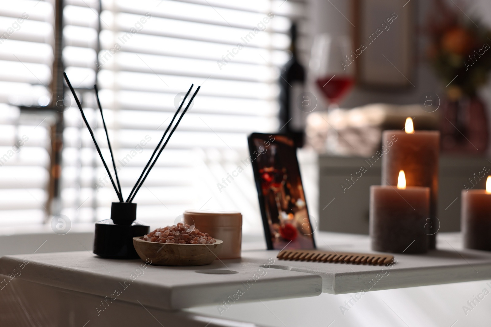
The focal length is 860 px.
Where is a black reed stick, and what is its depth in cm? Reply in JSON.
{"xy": [92, 134], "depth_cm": 100.3}
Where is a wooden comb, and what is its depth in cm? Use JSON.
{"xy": [335, 257], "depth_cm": 101.6}
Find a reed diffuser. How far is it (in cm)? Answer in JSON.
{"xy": [125, 211], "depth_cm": 100.3}
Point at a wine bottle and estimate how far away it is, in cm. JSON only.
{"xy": [292, 95], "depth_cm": 223.9}
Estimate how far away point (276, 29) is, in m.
2.70
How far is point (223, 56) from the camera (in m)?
2.59
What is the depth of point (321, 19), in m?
2.74
